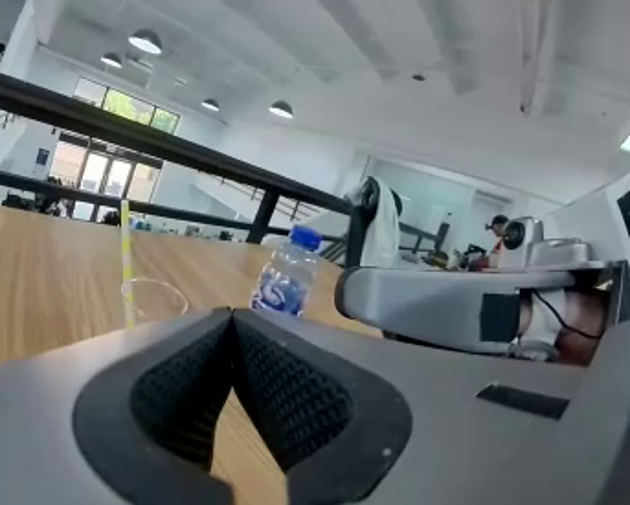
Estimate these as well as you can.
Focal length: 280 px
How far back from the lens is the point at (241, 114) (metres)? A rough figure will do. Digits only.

6.9

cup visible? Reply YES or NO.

YES.

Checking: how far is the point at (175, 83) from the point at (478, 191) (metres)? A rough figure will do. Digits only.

8.2

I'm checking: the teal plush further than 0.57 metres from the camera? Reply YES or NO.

Not found.

